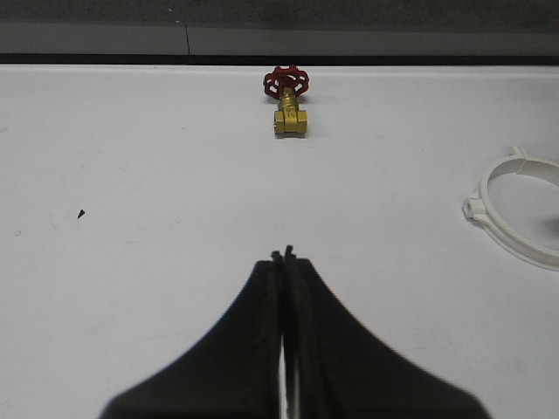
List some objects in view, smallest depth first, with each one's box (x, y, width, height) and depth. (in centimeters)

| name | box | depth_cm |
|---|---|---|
| white plastic ring | [463, 147, 96, 124] | 39.5 |
| brass valve | [264, 65, 44, 69] | 47.8 |

